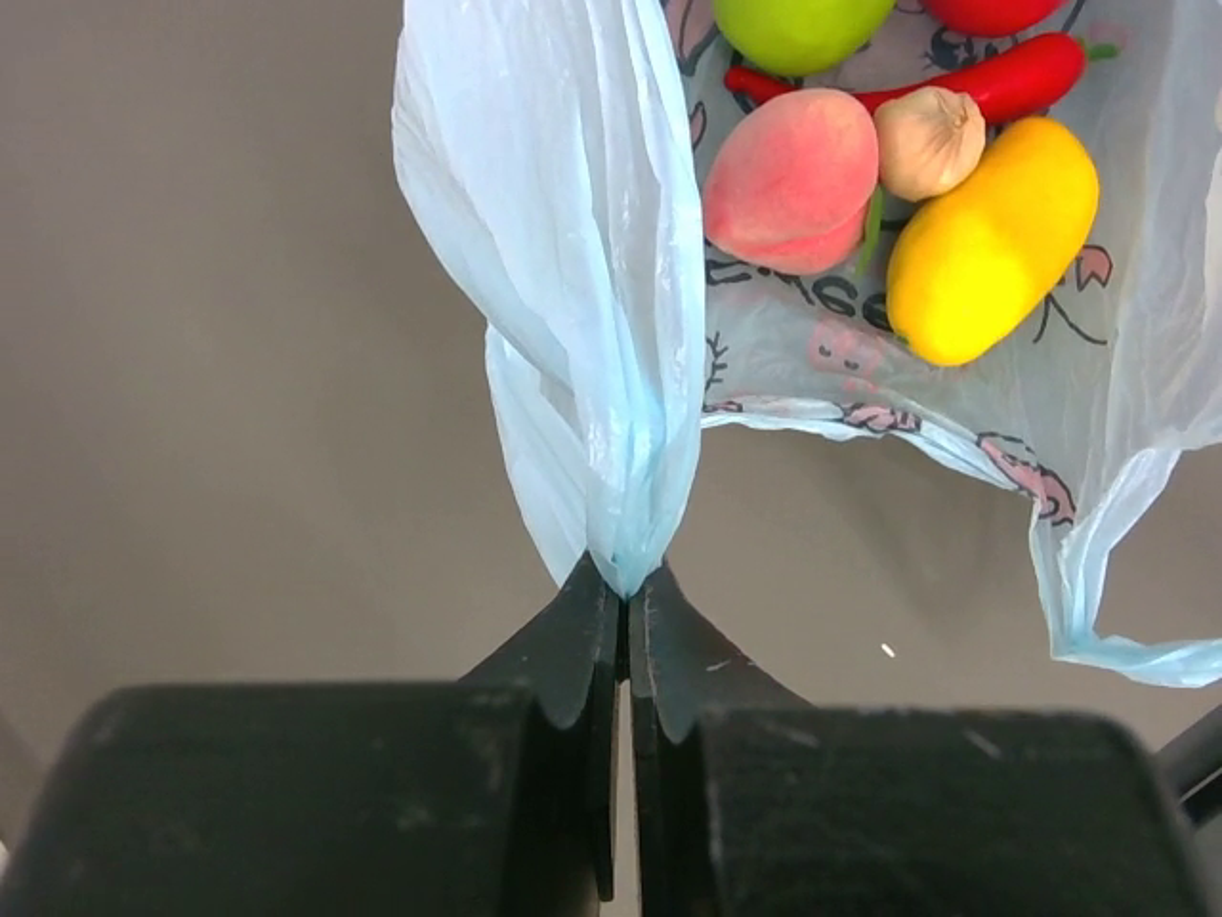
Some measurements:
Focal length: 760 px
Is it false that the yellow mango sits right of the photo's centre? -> no
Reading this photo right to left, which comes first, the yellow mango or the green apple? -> the yellow mango
